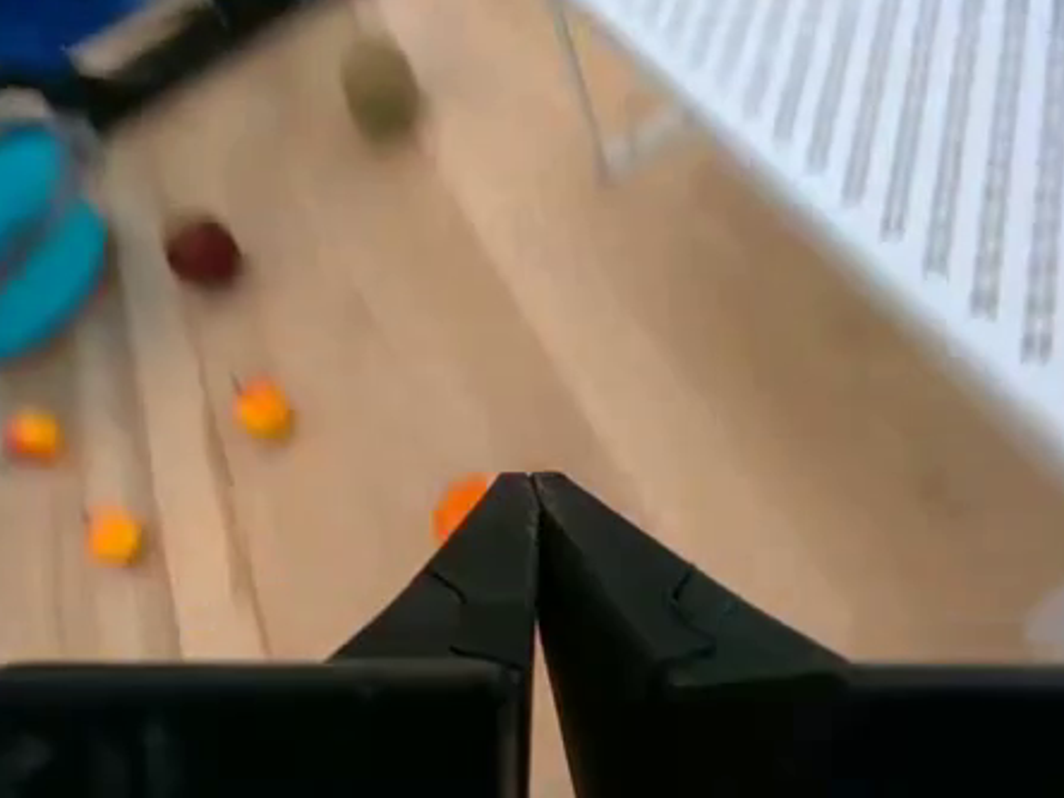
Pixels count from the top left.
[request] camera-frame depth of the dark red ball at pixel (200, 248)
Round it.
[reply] Close to 49 cm.
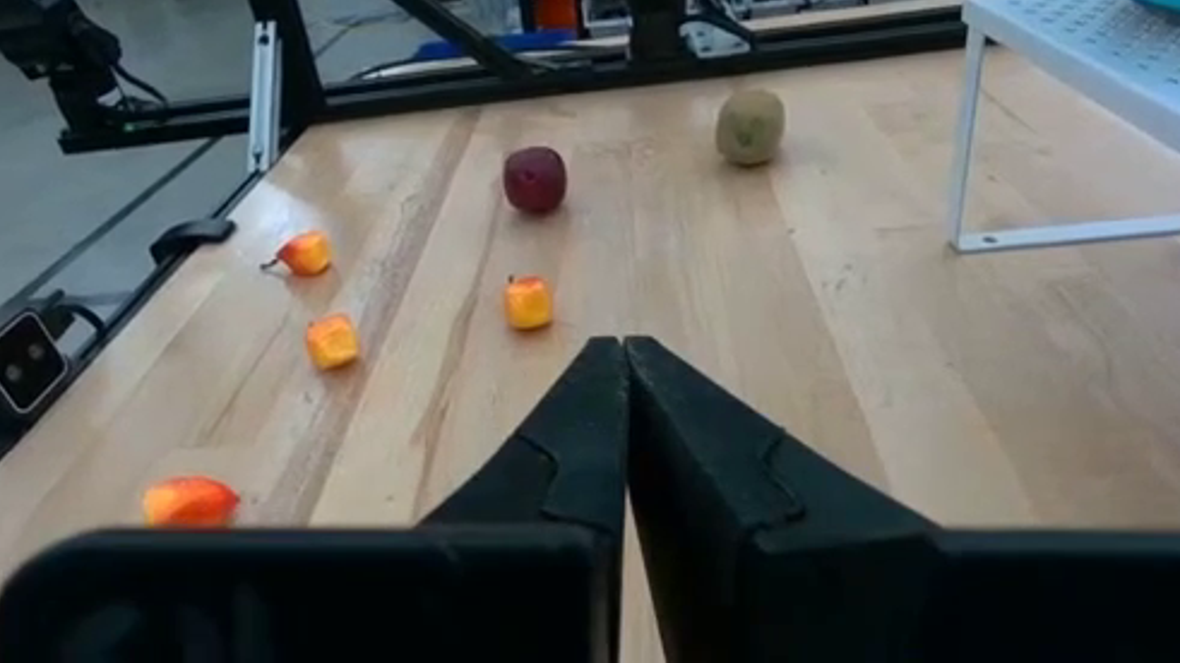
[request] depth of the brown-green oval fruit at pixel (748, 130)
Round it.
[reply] Close to 54 cm.
